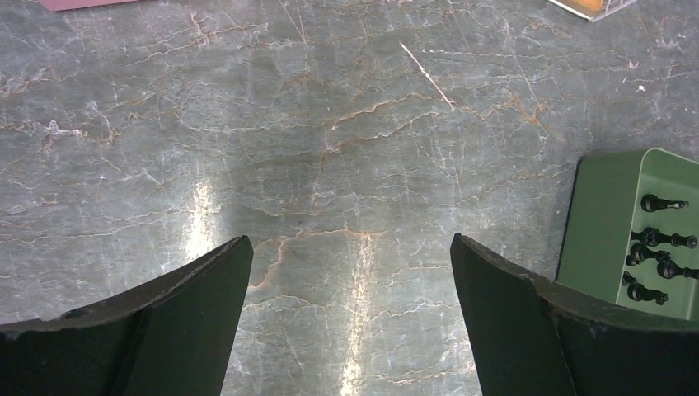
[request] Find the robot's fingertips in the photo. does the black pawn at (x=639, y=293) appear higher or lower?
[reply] lower
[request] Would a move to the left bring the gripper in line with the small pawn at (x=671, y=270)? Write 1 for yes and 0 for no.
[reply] 0
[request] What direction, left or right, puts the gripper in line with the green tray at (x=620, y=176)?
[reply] right
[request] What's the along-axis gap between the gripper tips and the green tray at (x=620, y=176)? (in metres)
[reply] approx. 0.115 m
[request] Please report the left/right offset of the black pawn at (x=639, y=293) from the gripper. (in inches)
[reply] 11.0 in right
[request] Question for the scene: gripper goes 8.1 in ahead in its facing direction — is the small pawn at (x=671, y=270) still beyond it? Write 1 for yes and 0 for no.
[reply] 0
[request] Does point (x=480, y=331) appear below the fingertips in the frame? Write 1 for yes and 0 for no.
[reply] 1
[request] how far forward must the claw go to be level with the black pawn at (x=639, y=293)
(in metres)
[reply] approx. 0.066 m
